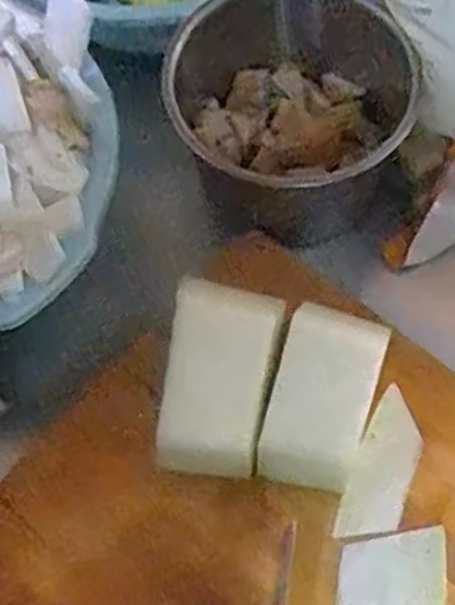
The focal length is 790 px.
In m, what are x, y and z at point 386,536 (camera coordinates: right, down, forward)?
(0.079, 0.116, 0.384)

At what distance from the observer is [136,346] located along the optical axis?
1.439 ft

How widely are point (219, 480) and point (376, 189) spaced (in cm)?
19.2

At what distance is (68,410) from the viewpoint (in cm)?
43.2

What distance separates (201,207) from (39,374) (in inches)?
5.09

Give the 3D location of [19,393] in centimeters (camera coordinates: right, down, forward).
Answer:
(-11.3, 5.1, 44.4)

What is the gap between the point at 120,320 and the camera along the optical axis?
1.466ft

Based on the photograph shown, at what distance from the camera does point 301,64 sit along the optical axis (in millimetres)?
497

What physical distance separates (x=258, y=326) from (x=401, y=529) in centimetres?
12.5

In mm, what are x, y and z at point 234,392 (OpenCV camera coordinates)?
(4, 42, 369)

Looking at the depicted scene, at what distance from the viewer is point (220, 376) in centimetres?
37.0

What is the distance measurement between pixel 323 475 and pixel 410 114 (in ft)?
0.626

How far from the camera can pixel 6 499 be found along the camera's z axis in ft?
1.350

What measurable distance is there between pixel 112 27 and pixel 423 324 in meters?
0.241

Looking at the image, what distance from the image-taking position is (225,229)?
45.7cm

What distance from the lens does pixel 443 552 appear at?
380mm

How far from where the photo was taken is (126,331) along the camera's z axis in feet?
1.457

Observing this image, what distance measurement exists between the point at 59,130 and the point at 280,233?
0.444ft
